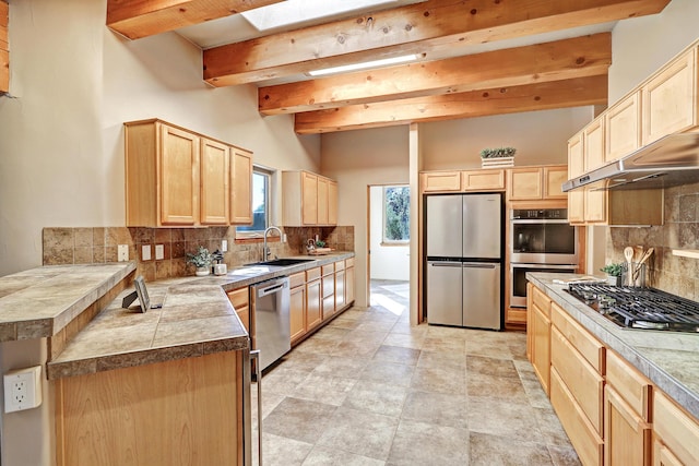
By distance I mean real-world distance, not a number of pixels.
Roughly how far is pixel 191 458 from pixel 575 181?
2680 mm

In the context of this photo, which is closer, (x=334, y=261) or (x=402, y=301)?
(x=334, y=261)

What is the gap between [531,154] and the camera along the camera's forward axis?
4.84 m

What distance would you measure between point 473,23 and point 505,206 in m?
2.64

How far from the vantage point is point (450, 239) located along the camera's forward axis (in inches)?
180

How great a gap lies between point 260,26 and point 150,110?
1.18 metres

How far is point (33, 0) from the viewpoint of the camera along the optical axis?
2145mm

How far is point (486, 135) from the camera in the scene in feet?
16.5

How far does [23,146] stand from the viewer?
2.12 metres

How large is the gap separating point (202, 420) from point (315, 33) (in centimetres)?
288

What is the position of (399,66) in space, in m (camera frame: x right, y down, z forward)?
(0.53, -1.77, 3.52)

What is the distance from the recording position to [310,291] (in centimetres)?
405

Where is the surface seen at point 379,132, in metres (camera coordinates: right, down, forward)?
(0.50, -1.68, 5.55)

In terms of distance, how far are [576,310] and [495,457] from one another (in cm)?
100

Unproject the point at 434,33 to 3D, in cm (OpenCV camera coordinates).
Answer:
(63, -149, 248)

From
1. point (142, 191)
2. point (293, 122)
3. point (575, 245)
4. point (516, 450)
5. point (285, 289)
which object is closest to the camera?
point (516, 450)

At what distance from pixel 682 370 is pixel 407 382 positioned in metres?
2.13

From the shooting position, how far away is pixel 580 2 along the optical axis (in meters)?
2.18

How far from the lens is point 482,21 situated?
2.38 metres

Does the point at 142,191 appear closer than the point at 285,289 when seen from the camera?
Yes

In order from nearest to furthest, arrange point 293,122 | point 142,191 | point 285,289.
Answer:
point 142,191, point 285,289, point 293,122

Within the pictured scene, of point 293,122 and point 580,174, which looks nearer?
point 580,174

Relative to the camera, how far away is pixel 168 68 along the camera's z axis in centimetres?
287
